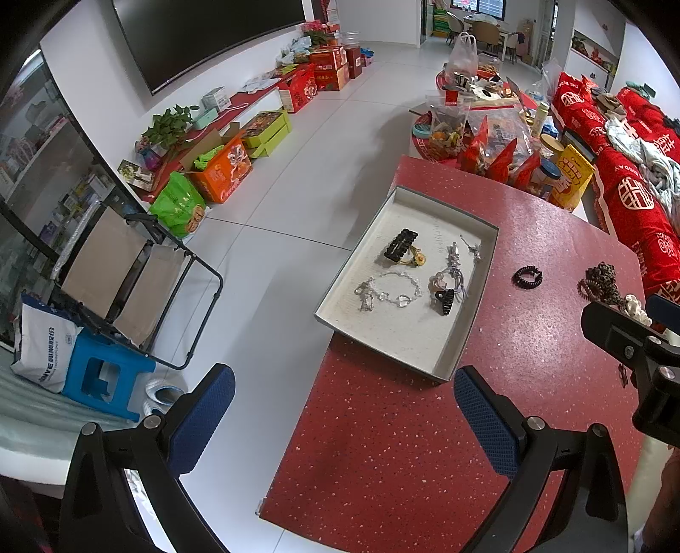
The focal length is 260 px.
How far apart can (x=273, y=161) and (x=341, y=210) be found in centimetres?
65.1

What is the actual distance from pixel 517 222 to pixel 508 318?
0.741ft

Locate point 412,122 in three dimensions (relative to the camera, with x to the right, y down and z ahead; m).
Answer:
(0.499, -1.201, 1.544)

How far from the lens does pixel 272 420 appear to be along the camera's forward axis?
835 mm

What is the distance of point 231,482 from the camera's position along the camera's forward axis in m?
0.73

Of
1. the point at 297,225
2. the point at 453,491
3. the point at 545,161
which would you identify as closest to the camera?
the point at 453,491

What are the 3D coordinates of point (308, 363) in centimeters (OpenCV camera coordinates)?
(-12.2, 26.4, 91.4)

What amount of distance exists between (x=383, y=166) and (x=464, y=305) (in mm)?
1189

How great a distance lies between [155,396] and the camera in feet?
2.71

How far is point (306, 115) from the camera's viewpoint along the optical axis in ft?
5.61

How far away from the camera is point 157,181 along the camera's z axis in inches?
41.56

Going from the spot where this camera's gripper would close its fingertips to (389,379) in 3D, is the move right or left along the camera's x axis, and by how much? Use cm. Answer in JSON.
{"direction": "right", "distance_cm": 6.6}

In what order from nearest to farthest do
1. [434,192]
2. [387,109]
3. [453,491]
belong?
1. [453,491]
2. [434,192]
3. [387,109]

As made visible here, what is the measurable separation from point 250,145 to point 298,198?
0.56 metres

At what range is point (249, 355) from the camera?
94.6cm

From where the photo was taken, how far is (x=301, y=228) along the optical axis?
3.896 ft

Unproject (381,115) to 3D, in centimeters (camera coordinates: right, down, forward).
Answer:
(28.8, -129.4, 161.6)

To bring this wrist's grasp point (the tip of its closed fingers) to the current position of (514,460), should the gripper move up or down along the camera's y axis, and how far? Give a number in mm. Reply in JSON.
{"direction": "down", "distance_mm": 19}

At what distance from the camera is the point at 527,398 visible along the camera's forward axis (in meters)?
0.30

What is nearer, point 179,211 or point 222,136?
point 179,211

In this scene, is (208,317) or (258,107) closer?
(208,317)

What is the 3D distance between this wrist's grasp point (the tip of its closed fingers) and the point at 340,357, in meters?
0.25

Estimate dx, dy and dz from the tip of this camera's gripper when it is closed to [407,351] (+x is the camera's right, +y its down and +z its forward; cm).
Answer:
(9.3, 5.2, 22.9)

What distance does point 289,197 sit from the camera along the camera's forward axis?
129.0 cm

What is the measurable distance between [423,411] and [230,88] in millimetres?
2245

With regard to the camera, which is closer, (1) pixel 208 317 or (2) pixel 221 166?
(1) pixel 208 317

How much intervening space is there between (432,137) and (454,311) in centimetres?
68.6
